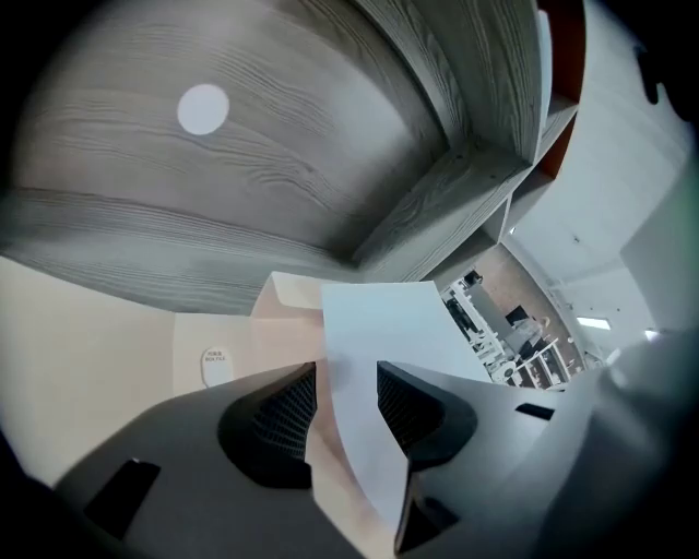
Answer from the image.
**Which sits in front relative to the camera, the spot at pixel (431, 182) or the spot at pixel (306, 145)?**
the spot at pixel (306, 145)

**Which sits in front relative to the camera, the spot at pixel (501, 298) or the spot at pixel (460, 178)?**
the spot at pixel (460, 178)

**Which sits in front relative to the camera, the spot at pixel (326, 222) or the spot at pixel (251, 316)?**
the spot at pixel (251, 316)

